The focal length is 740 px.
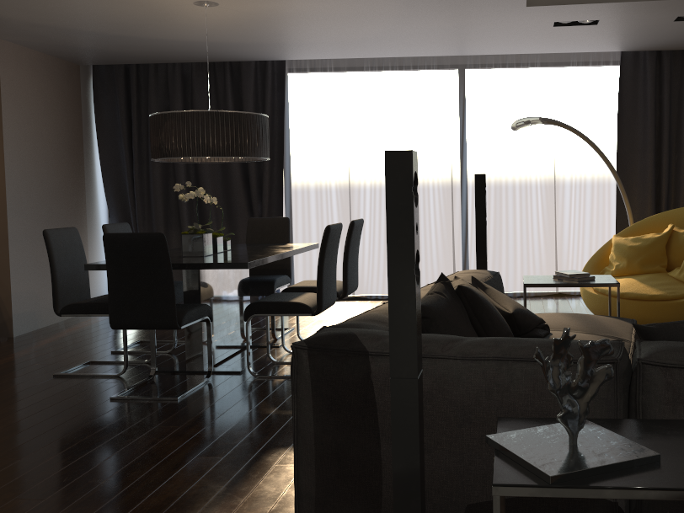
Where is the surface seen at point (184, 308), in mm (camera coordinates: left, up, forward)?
(931, -310, 4612)

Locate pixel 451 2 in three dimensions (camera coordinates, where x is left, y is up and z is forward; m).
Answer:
(-0.78, 1.81, 5.15)

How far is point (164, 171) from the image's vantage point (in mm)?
7995

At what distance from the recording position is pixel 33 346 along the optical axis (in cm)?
623

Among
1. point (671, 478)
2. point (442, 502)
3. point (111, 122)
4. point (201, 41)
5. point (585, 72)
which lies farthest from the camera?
point (111, 122)

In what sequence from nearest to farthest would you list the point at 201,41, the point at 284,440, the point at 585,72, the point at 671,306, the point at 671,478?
1. the point at 671,478
2. the point at 284,440
3. the point at 671,306
4. the point at 201,41
5. the point at 585,72

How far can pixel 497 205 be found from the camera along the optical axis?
7764 mm

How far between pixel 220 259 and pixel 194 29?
232 cm

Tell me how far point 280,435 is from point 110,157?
17.4 ft

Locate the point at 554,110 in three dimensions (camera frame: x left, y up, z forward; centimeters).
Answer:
(-224, 154, 758)

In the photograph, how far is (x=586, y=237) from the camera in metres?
7.66

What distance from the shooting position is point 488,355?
221 centimetres

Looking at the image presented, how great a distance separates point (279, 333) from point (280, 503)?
137 inches

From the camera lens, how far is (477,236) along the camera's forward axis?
191 inches

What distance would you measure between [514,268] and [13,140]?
4865 mm

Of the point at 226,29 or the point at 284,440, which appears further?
the point at 226,29

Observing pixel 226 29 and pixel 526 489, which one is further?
pixel 226 29

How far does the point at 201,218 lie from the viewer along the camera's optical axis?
802 cm

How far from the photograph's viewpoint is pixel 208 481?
10.3ft

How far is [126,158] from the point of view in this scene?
804cm

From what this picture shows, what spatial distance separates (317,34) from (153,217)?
2.83 m

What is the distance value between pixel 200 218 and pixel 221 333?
2.94 m
